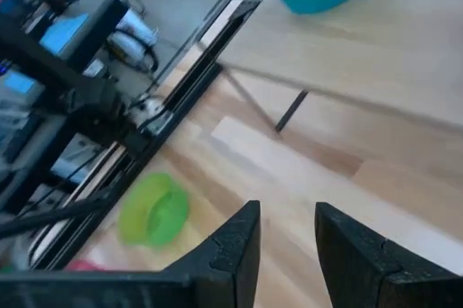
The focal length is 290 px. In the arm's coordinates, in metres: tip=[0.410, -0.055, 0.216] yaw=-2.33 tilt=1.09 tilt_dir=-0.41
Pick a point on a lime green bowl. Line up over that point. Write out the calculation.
Lime green bowl: pixel (154, 209)
Spot straight below the gripper: (410, 305)
Offset right in the picture ≈ -0.360 m
Offset up in the picture ≈ 0.182 m
Picture right, in the arm's axes = (cos(yaw), sin(yaw)) = (cos(-2.33), sin(-2.33)) = (-0.688, -0.725)
Picture up, in the arm's axes = (-sin(yaw), cos(yaw)) = (0.725, -0.688)
Move = offset right · picture right + offset up · picture up = -0.360 · (-0.688, -0.725) + 0.182 · (0.725, -0.688) = (0.380, 0.136) m
Goal = tip + move = (0.410, -0.055) + (0.380, 0.136) = (0.790, 0.081) m
Distance to move = √(0.380² + 0.136²) = 0.404 m
Already lined up (within 0.02 m)? 0.404 ≥ 0.02, so no
